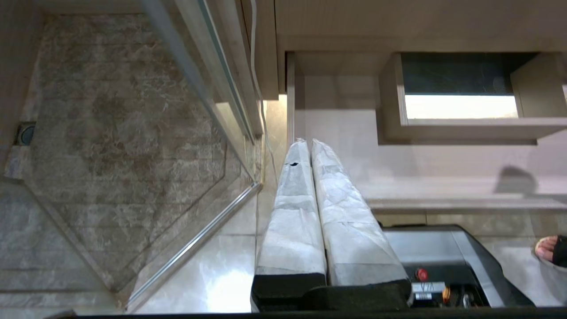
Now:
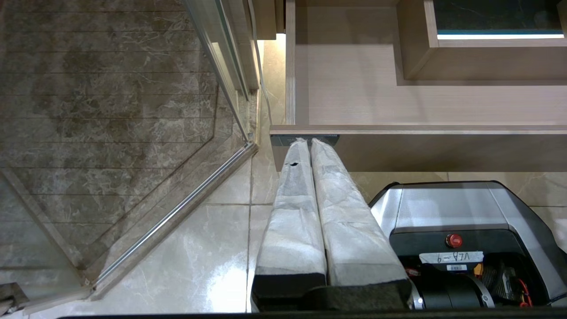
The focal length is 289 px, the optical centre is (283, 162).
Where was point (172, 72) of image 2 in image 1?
[187, 117]
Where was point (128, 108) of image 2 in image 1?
[149, 150]
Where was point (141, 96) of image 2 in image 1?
[161, 139]
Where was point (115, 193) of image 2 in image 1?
[140, 225]
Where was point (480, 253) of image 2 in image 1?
[442, 284]
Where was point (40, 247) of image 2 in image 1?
[78, 273]
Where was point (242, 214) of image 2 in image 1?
[249, 243]
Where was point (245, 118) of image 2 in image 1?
[251, 160]
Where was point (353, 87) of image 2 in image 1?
[343, 145]
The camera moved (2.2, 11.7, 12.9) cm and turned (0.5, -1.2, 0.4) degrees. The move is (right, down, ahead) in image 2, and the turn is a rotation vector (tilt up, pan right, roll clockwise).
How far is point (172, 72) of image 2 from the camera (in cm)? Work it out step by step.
Match in image 1: (187, 117)
Lens distortion: small
With the camera's turn undone = (187, 117) rotated by (-0.5, 1.2, -0.4) degrees = (193, 121)
Parallax in y = 121 - 72 = 49 px
Pixels from centre = 121 - 162 = -41 px
Depth = (focal length × move down - pixels from centre × move ahead) / parallax = (289 × 11.7 - (-41) × 12.9) / 49 = (3381.3 - (-528.9)) / 49 = 3910.2 / 49 = 79.8 cm
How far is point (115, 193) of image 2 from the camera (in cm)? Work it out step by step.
Match in image 1: (140, 225)
Lens distortion: small
With the camera's turn undone = (140, 225) rotated by (-0.5, 1.2, -0.4) degrees = (148, 228)
Parallax in y = 228 - 193 = 35 px
Pixels from centre = 228 - 162 = 66 px
Depth = (focal length × move down - pixels from centre × move ahead) / parallax = (289 × 11.7 - 66 × 12.9) / 35 = (3381.3 - 851.4) / 35 = 2529.9 / 35 = 72.3 cm
